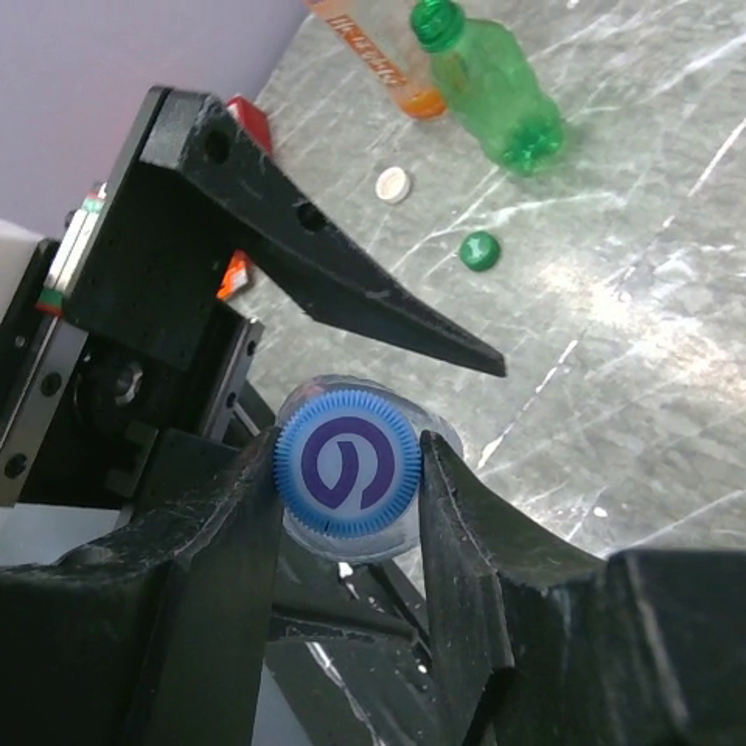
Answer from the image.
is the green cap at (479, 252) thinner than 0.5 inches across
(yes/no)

No

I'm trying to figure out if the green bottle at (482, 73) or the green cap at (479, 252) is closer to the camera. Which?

The green bottle

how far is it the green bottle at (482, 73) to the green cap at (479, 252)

5.2 inches

